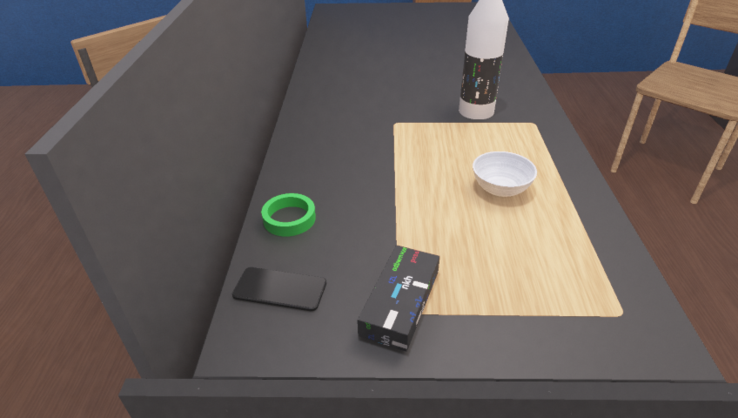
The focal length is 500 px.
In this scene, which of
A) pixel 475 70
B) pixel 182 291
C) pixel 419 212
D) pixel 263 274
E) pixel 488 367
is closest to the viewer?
pixel 488 367

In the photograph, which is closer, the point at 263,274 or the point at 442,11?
the point at 263,274

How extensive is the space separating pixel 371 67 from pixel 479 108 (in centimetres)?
41.8

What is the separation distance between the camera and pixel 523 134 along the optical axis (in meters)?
1.180

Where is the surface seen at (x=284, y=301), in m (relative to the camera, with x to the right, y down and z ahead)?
(-0.132, 0.144, 0.783)

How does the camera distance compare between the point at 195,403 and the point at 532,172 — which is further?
the point at 532,172

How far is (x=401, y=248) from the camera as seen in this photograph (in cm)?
82.7

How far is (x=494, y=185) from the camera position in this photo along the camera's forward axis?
3.107 feet

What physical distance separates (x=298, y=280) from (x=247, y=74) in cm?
55.4

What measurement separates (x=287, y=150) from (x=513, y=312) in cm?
62.4

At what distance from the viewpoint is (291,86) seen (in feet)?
4.603

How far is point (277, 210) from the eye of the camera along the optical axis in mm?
972

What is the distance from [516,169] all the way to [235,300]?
606 mm

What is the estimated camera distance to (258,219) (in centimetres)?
95.2

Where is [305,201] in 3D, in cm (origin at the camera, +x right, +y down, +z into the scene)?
(-12.0, -1.4, 95.4)

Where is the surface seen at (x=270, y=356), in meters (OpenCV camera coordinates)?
(-0.140, 0.209, 0.715)

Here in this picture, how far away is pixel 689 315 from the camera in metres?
1.839

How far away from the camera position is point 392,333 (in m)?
0.702

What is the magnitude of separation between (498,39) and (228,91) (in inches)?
23.50

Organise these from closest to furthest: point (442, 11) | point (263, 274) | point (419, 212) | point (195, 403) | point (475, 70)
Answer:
point (195, 403) → point (263, 274) → point (419, 212) → point (475, 70) → point (442, 11)

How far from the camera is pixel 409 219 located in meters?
0.946

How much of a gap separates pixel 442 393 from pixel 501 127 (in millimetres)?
829

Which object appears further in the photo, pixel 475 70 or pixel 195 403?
pixel 475 70
